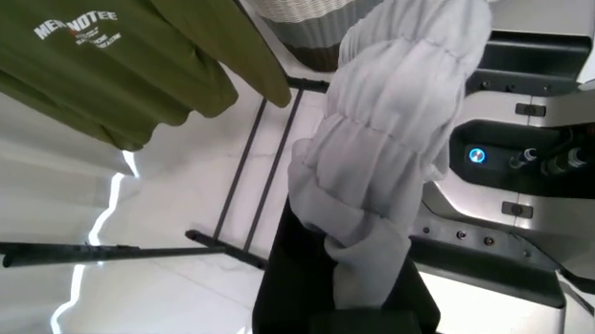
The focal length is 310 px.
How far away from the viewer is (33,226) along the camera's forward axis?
115.3cm

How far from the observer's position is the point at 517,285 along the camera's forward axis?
0.900ft

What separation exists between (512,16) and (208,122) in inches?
48.30

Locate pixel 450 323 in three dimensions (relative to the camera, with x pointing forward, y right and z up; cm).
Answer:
(27.0, 13.6, -13.9)

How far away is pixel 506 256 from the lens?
0.296m

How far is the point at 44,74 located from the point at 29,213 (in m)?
0.817

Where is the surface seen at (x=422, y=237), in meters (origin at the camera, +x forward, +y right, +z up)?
(0.317, 0.128, -0.073)

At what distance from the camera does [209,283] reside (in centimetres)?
119.2

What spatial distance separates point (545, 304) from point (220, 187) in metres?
1.159

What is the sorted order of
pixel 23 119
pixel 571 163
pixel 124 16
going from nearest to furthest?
pixel 571 163, pixel 124 16, pixel 23 119

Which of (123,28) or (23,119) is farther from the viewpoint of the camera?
(23,119)

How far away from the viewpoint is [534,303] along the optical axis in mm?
261

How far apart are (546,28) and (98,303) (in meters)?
1.657

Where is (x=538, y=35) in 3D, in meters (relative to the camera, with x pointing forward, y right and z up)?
(0.320, 0.254, 0.138)

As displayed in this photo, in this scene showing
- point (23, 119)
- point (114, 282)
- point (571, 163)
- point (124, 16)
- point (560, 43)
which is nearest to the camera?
point (571, 163)

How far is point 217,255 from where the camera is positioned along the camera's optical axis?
1.210 meters

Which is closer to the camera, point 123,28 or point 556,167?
point 556,167

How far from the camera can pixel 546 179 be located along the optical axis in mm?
308

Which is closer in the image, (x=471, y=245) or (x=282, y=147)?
(x=471, y=245)

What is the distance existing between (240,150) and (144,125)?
1.671ft

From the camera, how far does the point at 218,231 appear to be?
48.67 inches

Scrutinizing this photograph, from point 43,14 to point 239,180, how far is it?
2.775ft

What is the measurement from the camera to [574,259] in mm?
280
